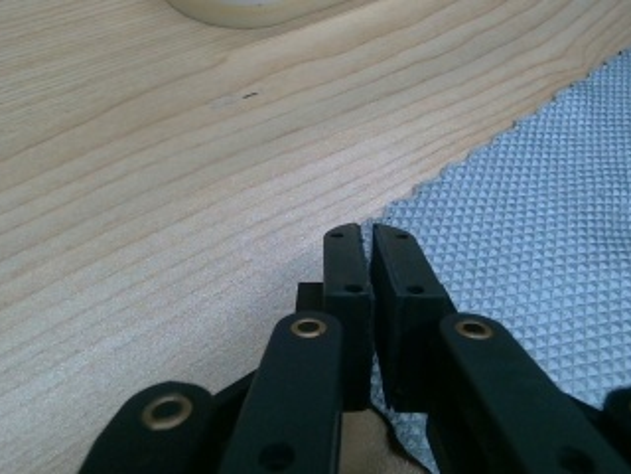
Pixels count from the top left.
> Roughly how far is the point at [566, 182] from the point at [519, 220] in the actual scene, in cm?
2.7 cm
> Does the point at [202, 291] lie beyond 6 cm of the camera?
yes
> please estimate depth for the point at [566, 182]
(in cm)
Looks like 13.9 cm.
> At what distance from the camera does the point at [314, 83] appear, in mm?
Somewhere near 152 mm.
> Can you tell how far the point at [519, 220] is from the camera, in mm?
It's 129 mm away.
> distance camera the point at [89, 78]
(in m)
Maybe 0.143 m.
